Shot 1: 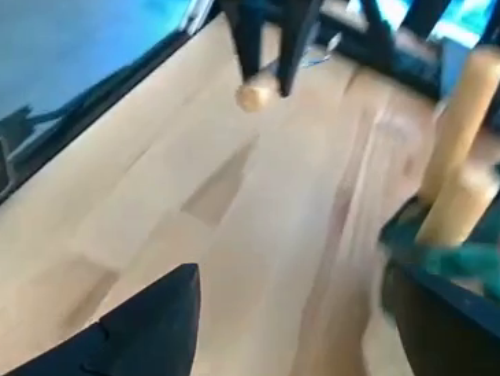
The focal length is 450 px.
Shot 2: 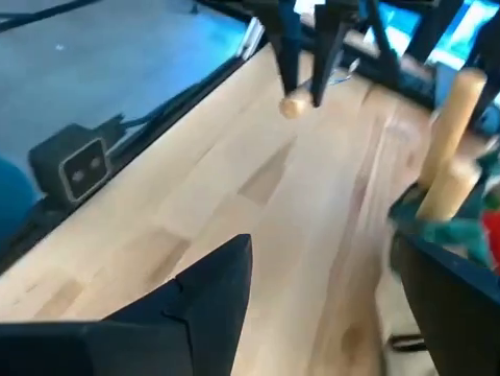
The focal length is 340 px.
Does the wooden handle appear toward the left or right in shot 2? right
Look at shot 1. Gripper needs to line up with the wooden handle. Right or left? right
